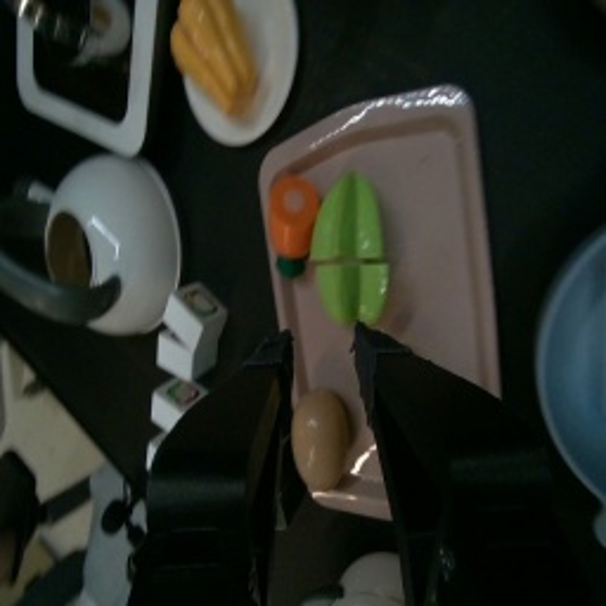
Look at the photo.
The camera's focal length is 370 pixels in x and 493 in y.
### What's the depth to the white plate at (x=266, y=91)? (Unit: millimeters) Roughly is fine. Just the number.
279

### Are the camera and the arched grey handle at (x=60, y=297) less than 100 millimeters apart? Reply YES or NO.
NO.

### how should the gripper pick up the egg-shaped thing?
Gently, around its middle, with low force

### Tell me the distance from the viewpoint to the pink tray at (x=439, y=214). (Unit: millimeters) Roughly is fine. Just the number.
246

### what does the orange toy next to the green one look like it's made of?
Probably plastic

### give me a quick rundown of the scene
A dark tabletop seen from above, with a pink tray holding a green toy, an orange toy and a brown egg-shaped item between the gripper fingers. Around it are a white plate with yellow food-like pieces, a white rounded pot-like object with a grey handle, some small white blocks and a blue round dish at the right edge.

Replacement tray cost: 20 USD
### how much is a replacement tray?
20 USD

